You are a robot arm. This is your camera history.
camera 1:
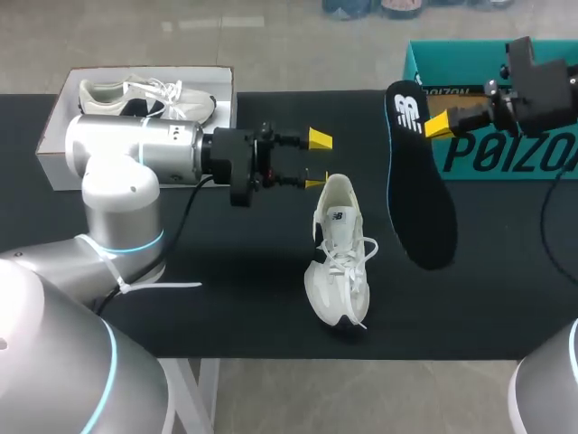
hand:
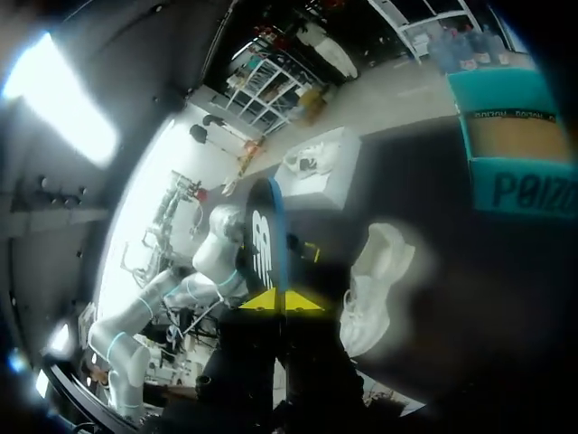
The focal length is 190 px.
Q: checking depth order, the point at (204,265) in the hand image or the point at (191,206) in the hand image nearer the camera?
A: point at (204,265) in the hand image
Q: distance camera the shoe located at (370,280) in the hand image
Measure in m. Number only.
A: 0.30
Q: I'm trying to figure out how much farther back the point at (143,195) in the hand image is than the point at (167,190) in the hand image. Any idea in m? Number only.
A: 2.08
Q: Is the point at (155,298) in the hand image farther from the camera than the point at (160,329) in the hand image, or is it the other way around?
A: point at (160,329) in the hand image
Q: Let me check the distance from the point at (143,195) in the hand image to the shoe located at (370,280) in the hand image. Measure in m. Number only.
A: 4.72
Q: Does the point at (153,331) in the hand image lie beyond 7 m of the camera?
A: no
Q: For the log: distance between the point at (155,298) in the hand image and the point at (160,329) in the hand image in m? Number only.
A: 4.23
